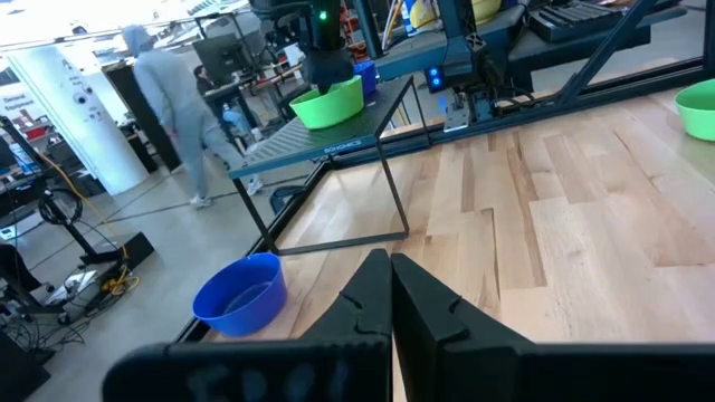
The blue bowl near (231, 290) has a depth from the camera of 19.7 in.
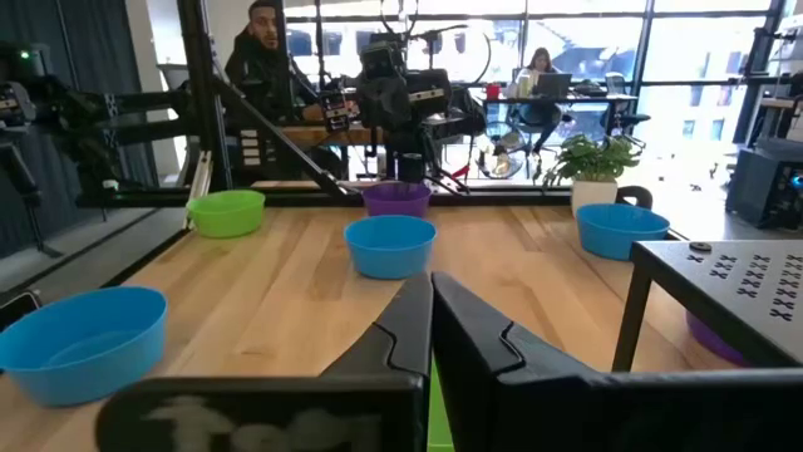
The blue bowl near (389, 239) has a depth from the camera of 22.9 in.
